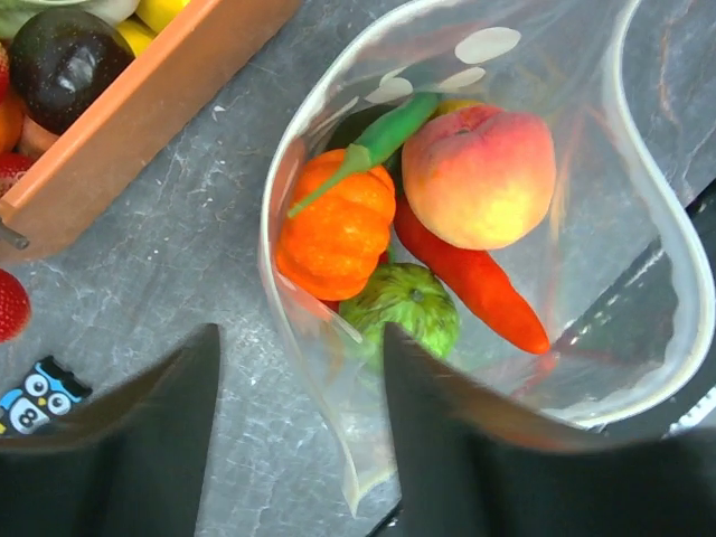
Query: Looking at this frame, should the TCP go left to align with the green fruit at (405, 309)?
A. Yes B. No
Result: B
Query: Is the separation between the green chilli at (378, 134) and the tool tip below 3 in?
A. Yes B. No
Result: B
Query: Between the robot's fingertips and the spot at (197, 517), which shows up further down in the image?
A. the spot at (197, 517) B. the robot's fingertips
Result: A
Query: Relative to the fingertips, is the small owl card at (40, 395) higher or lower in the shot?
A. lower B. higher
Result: A
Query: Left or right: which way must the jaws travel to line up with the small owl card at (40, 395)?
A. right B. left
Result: B
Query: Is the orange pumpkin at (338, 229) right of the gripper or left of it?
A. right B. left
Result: A
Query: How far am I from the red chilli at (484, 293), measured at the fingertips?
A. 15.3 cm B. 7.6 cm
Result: A
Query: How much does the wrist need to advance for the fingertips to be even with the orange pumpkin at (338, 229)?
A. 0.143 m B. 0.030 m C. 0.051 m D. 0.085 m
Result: D
